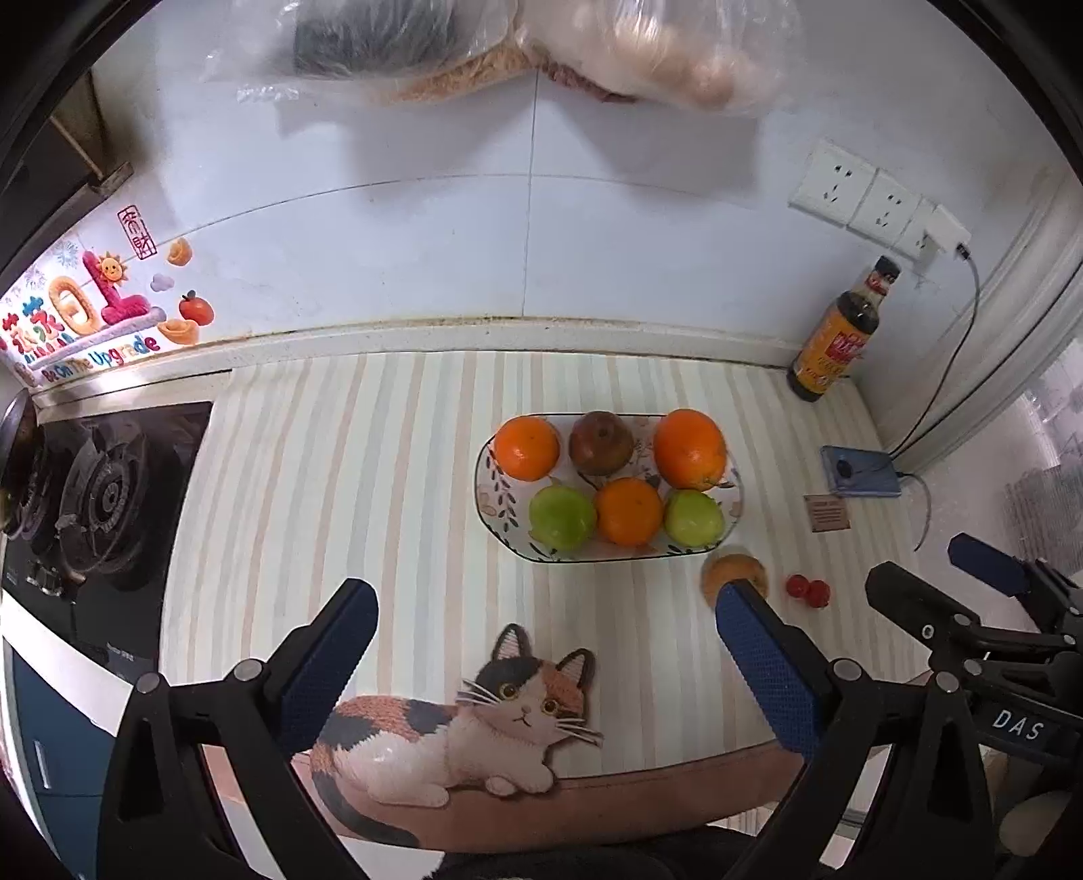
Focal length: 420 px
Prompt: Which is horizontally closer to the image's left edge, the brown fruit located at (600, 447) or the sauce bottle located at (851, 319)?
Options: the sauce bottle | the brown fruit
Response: the brown fruit

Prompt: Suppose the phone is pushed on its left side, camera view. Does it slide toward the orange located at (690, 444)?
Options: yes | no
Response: no

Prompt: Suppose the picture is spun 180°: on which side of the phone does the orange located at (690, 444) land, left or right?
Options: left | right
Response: right

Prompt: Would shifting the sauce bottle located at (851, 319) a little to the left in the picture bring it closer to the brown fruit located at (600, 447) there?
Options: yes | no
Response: yes

